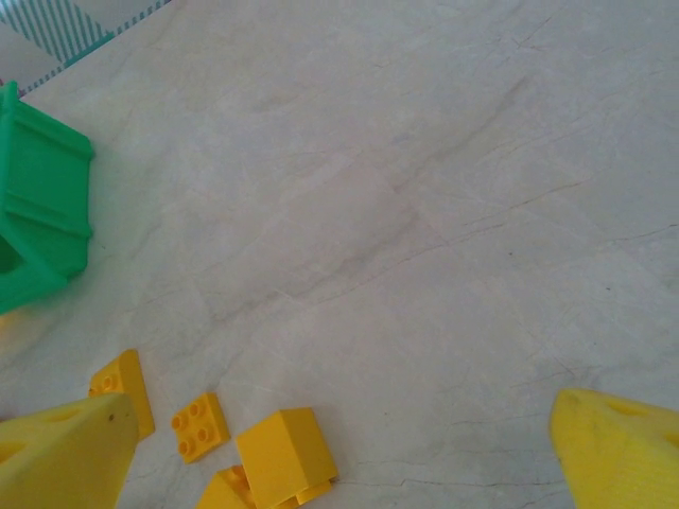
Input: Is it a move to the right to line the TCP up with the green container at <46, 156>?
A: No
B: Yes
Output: A
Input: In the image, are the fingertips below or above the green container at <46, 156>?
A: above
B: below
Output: B
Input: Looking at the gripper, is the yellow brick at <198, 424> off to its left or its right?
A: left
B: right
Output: A
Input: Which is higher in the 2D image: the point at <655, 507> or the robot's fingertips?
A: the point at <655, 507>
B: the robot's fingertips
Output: B
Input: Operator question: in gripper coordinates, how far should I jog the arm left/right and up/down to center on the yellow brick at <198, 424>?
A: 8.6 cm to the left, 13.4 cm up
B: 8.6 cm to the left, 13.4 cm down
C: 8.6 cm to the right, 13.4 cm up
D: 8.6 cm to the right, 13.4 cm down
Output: B
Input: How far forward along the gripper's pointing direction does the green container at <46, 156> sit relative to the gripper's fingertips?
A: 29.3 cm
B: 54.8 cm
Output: A
